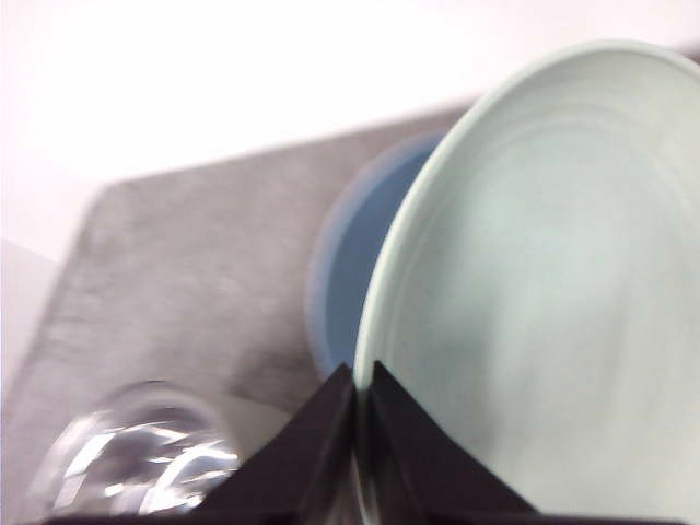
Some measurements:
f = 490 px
At what distance from the camera does the plate at 548,295 appear? Roughly 169 mm.
At what distance from the camera does point 136,224 appear? Roughly 776 mm.
At what distance from the camera does point 3,143 appear? Roughly 834 mm.
At what distance from the camera does point 583,423 appear? Roughly 174 mm.
At what distance from the camera does point 364,166 appear? Roughly 556 mm.
At what distance from the camera does point 45,117 appear? Roughly 737 mm.
what is distance of point 86,266 to the camera Roughly 803 mm.
How far does point 467,195 lie from the point of view of this shot? Roughly 147 mm.
